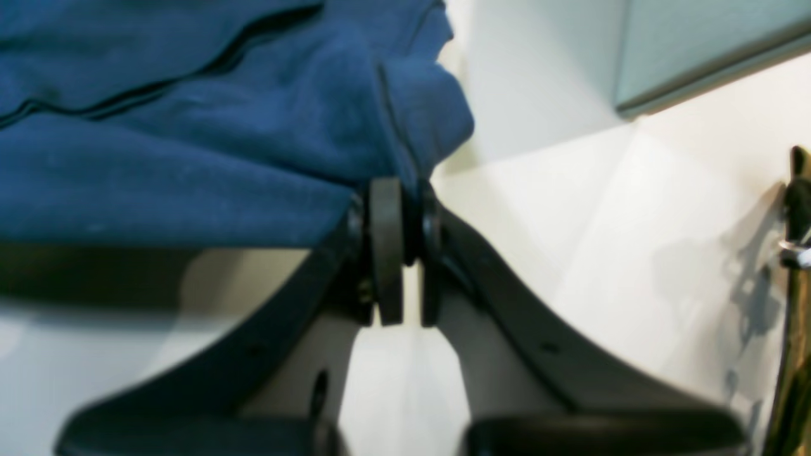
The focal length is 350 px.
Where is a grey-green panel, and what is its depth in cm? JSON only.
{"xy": [709, 44], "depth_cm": 20.4}
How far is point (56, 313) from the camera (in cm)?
16.7
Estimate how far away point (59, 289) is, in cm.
16.8
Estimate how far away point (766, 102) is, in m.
0.328
